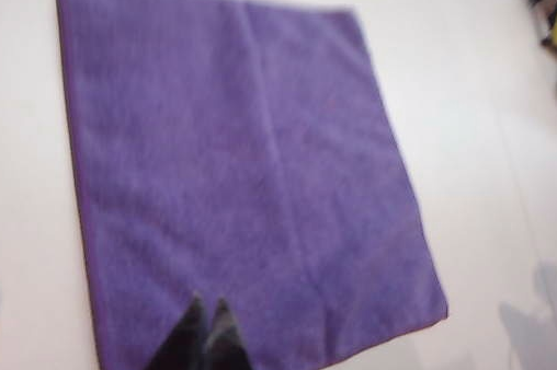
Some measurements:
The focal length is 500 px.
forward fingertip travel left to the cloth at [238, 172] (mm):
218
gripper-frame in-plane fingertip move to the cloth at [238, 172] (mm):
6 left, 120 down
